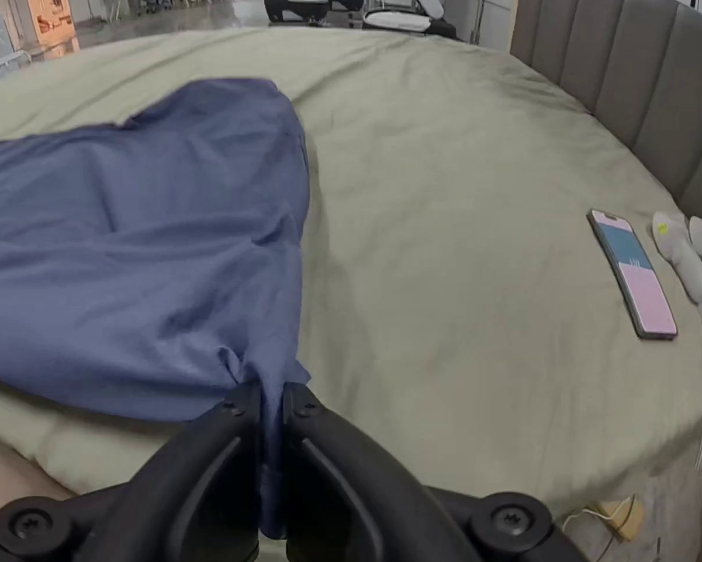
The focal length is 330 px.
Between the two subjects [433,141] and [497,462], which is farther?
[433,141]

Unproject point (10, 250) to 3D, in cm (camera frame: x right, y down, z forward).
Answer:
(-24.8, -1.6, 15.5)

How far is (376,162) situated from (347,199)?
2.83 inches

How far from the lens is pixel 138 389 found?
12.4 cm

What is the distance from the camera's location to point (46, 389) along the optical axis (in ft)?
0.372

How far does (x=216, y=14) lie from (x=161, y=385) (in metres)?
5.776

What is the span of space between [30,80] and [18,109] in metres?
0.363

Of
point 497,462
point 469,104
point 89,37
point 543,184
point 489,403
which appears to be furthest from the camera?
point 89,37

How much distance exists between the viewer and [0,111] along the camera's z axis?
0.376 metres

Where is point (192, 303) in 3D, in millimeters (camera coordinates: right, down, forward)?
(-77, 12, 150)

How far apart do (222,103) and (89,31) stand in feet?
23.595

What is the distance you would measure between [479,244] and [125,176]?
326mm

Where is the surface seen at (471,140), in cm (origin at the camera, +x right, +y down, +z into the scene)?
(16.4, -17.4, 39.6)

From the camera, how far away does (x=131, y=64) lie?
20.88 inches

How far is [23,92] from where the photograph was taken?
17.47 inches

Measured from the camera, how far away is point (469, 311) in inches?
9.10

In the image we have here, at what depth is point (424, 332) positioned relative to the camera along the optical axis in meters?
0.216

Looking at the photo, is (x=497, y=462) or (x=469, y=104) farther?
(x=469, y=104)

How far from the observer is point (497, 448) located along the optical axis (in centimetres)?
17.5

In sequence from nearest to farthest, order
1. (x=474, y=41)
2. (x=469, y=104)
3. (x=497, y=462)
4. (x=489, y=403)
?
(x=497, y=462)
(x=489, y=403)
(x=469, y=104)
(x=474, y=41)

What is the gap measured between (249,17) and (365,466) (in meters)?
5.117

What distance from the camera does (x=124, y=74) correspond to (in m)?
0.476

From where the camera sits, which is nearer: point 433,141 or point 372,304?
point 372,304
